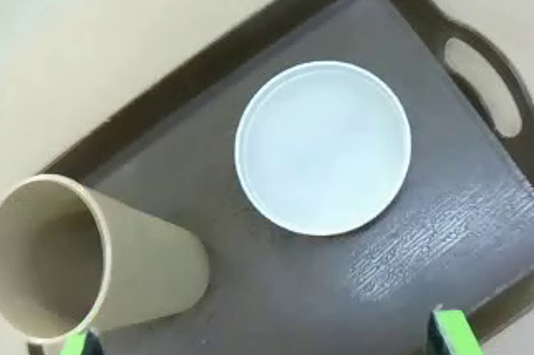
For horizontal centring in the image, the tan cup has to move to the right.
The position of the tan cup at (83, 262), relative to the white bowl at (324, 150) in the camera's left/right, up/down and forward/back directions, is 16.1 centimetres left, 7.5 centimetres down and 4.3 centimetres back.
